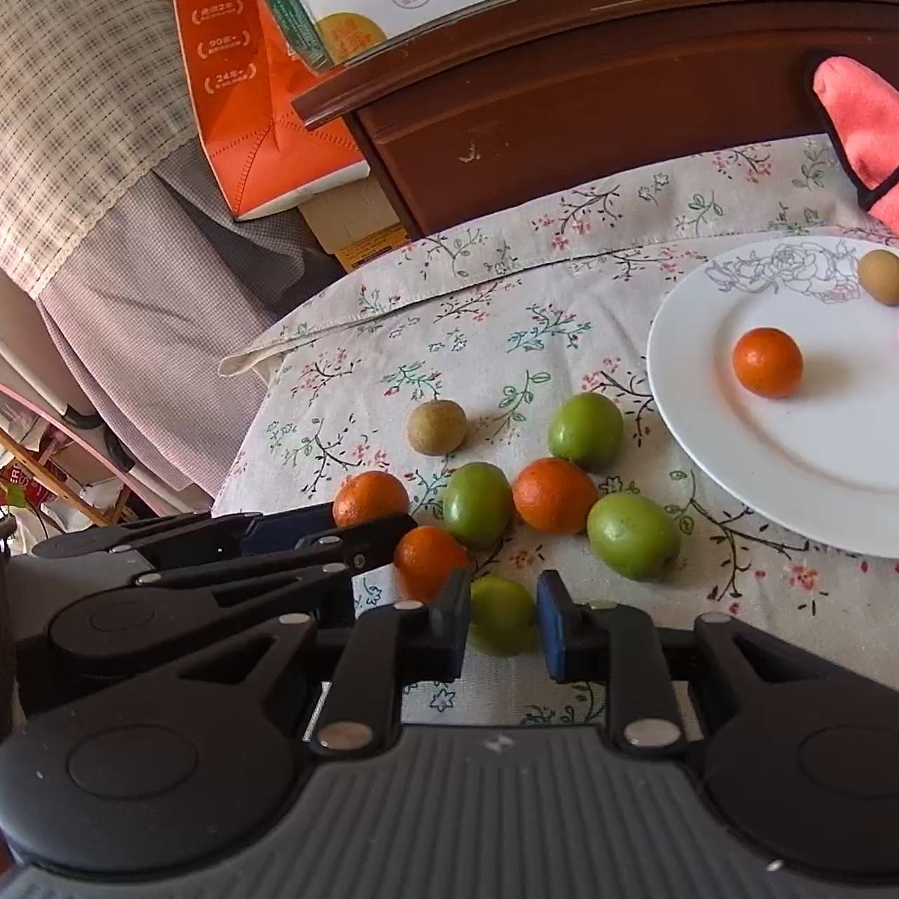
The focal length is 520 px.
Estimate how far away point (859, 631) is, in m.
0.132
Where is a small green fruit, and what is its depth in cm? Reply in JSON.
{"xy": [502, 614], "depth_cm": 13.6}
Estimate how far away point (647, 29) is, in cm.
23.0
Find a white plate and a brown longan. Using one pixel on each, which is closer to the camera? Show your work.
White plate: at (855, 465), depth ≈ 16.3 cm
Brown longan: at (437, 427), depth ≈ 24.0 cm
Depths: 16.3 < 24.0
Answer: white plate
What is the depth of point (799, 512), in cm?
15.2
